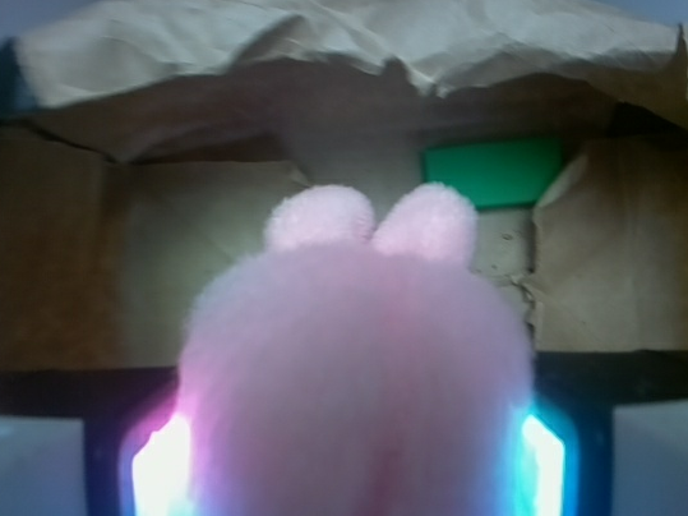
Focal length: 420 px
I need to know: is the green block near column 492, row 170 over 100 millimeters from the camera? Yes.
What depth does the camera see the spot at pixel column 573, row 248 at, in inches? 8.3 inches.
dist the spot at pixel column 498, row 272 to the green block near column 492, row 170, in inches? 2.1 inches.
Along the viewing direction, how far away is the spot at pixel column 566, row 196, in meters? 0.215 meters.
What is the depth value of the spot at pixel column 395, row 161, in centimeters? 22.8 centimeters.
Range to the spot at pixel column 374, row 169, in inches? 9.0 inches.
